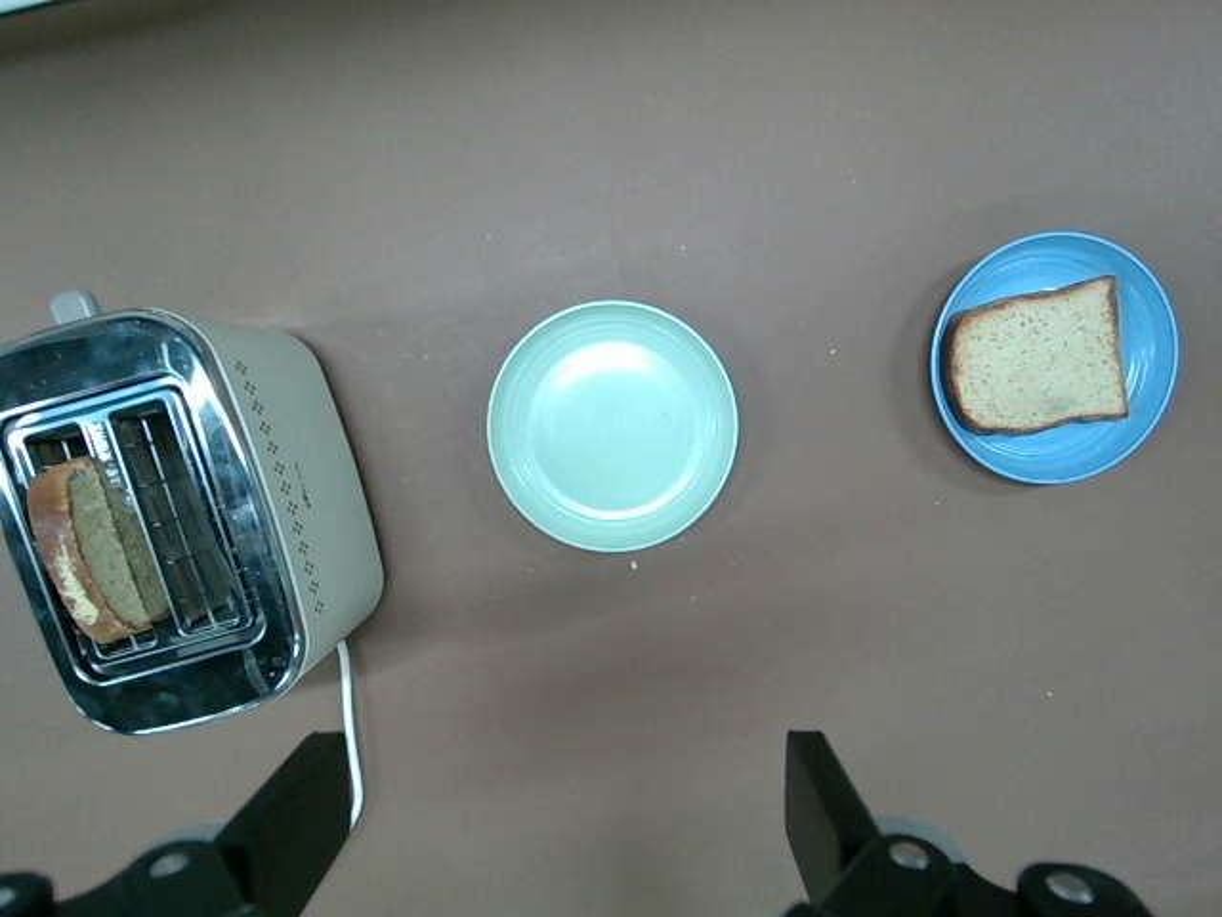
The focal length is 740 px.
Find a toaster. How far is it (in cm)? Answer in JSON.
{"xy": [306, 495], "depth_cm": 49.1}
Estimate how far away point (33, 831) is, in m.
0.64
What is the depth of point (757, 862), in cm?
65.2
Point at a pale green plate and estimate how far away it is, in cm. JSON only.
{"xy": [611, 425], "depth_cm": 60.0}
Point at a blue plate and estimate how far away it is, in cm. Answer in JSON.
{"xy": [1133, 287], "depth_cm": 58.6}
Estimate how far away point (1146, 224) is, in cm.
59.4
